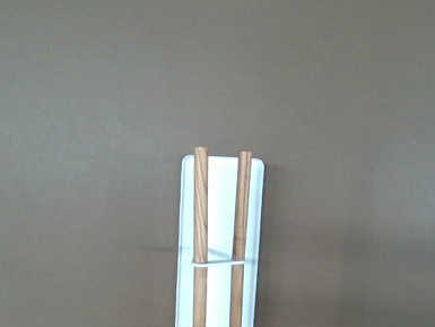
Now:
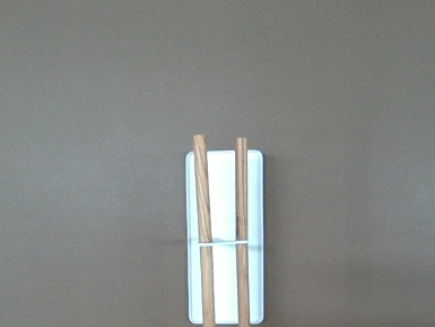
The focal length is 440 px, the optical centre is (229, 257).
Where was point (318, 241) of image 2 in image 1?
[314, 258]
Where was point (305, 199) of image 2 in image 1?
[305, 214]
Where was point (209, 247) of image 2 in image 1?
[204, 268]
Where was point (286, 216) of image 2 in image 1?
[284, 230]
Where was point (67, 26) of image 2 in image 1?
[58, 4]
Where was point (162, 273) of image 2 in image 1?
[149, 281]
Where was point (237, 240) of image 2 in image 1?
[234, 260]
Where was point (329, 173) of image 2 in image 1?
[332, 189]
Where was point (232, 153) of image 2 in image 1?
[232, 162]
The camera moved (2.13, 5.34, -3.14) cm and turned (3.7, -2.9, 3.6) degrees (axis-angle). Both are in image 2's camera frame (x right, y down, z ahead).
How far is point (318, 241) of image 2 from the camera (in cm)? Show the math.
Same point in image 1: (314, 258)
Lens distortion: small
Corrected for the turn = (314, 258) rotated by (-3.7, 2.9, -3.6) degrees = (338, 280)
Parallax in y = 280 - 241 = 39 px
Pixels from centre = 280 - 257 = 23 px
Depth = (focal length * move down - pixels from centre * move ahead) / parallax = (440 * 5.34 - 23 * (-3.14)) / 39 = (2349.6 - (-72.22)) / 39 = 2421.82 / 39 = 62.1 cm
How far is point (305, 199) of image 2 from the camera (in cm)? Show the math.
Same point in image 1: (305, 214)
Lens distortion: small
Corrected for the turn = (305, 214) rotated by (-3.7, 2.9, -3.6) degrees = (326, 237)
Parallax in y = 237 - 199 = 38 px
Pixels from centre = 237 - 257 = -20 px
Depth = (focal length * move down - pixels from centre * move ahead) / parallax = (440 * 5.34 - (-20) * (-3.14)) / 38 = (2349.6 - 62.8) / 38 = 2286.8 / 38 = 60.2 cm
